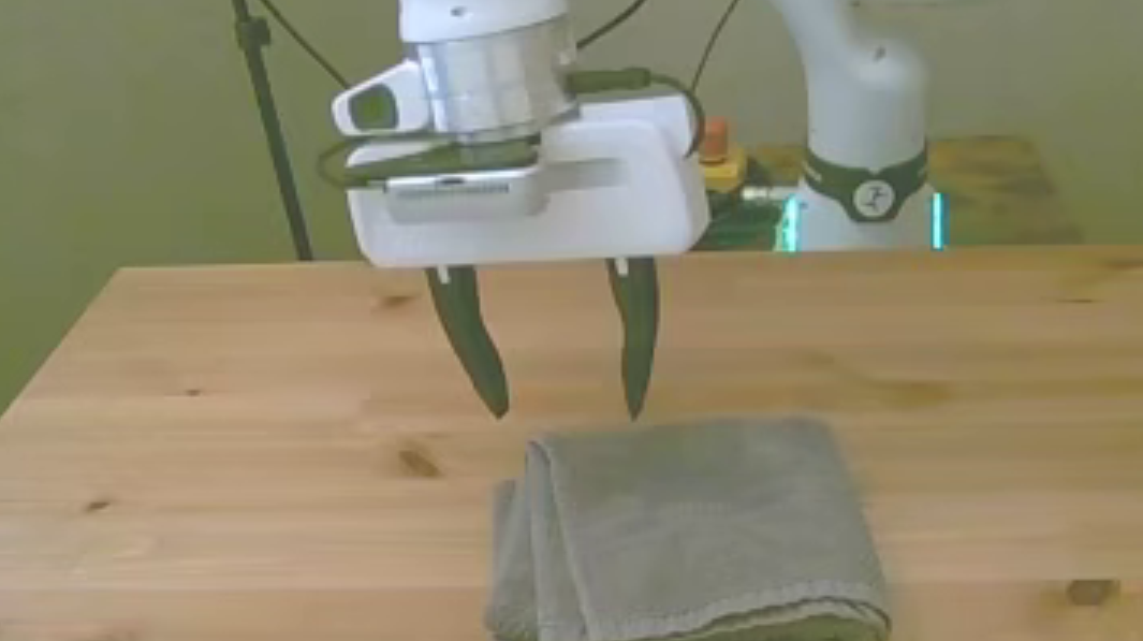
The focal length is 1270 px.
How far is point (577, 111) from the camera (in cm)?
65.4
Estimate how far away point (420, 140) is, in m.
0.67
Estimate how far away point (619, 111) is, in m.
0.64
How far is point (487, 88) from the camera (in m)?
0.63
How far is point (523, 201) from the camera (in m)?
0.67
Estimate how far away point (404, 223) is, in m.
0.70
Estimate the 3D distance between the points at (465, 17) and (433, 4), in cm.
1.8
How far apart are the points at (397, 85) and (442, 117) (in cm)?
3.0
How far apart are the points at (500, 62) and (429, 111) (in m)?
0.05
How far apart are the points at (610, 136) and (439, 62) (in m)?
0.09
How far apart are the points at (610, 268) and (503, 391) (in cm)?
12.0
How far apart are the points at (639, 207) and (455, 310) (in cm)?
13.8
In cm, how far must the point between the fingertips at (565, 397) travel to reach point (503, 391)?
4.0
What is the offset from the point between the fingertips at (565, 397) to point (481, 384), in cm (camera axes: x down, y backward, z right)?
-0.7, 0.0, -4.9
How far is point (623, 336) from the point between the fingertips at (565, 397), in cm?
6.6
